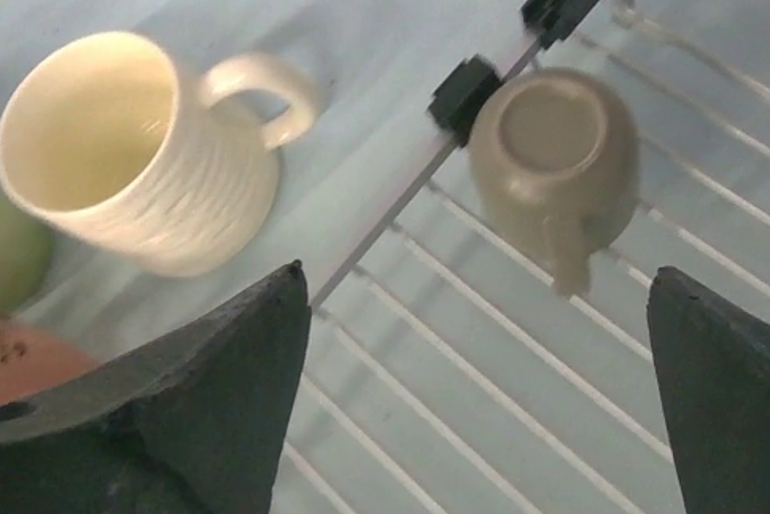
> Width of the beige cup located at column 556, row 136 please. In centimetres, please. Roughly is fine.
7 centimetres
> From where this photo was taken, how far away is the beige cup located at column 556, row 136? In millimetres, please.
238 millimetres
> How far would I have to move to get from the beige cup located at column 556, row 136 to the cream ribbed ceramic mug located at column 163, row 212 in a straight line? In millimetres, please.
178 millimetres
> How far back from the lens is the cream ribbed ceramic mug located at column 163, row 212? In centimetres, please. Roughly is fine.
30 centimetres
